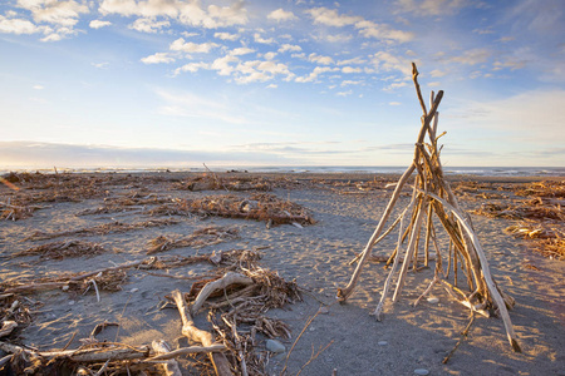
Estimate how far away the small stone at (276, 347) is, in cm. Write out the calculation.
Endpoints: (265, 344), (285, 347)
Real span ~ 20.1 cm
Apparent span = sqrt((285 - 265)**2 + (347 - 344)**2) = 20 px
Focal length ~ 290 px
Distance from the camera = focal length * real span / apparent span = 290 * 20.1 / 20 = 291.4 cm
